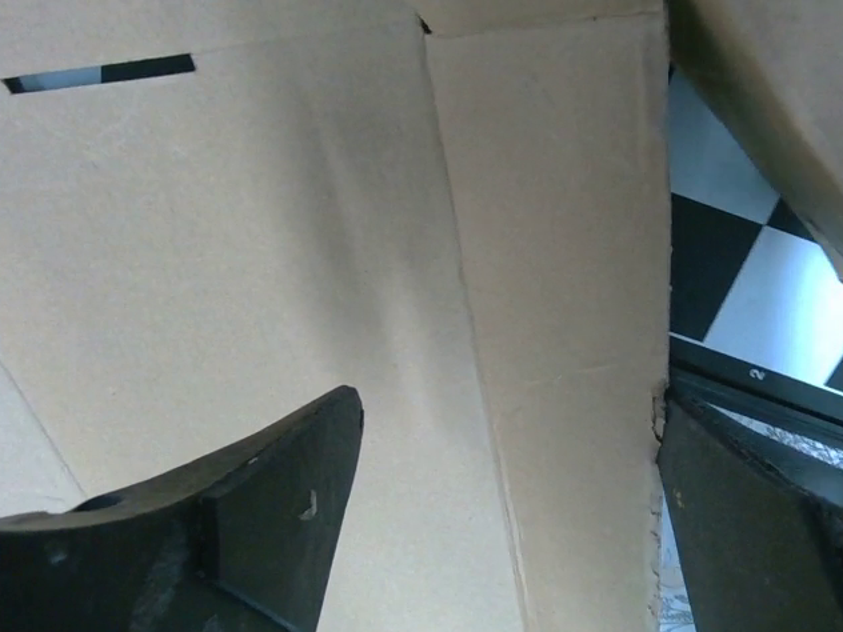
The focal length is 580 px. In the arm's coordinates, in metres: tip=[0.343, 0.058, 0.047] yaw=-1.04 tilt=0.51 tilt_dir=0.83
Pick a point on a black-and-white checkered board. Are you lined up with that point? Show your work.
Black-and-white checkered board: at (783, 332)
Where the gripper would land: (505, 397)
Gap right in the picture ≈ 0.071 m
Gap up in the picture ≈ 0.013 m
Picture right, in the arm's axes = (cos(yaw), sin(yaw)) = (cos(-1.04), sin(-1.04)) = (0.506, -0.862)
Picture up, in the arm's axes = (-sin(yaw), cos(yaw)) = (0.862, 0.506)
Move = gap right × picture right + gap up × picture up = 0.071 × (0.506, -0.862) + 0.013 × (0.862, 0.506) = (0.047, -0.055) m
Goal = tip + move = (0.343, 0.058) + (0.047, -0.055) = (0.390, 0.003) m
Length of the move = √(0.047² + (-0.055)²) = 0.072 m
Lined up (within 0.02 m)? 0.072 ≥ 0.02, so no
